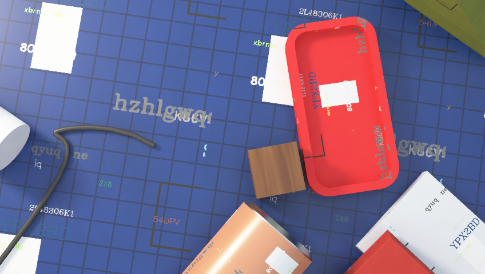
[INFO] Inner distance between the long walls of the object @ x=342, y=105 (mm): 66
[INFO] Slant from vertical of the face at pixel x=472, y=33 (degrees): 0
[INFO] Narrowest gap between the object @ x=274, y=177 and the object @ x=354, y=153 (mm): 6
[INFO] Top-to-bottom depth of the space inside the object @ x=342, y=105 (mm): 9
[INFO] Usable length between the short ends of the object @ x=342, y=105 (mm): 140
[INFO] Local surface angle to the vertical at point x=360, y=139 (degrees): 90
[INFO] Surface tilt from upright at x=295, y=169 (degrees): 90
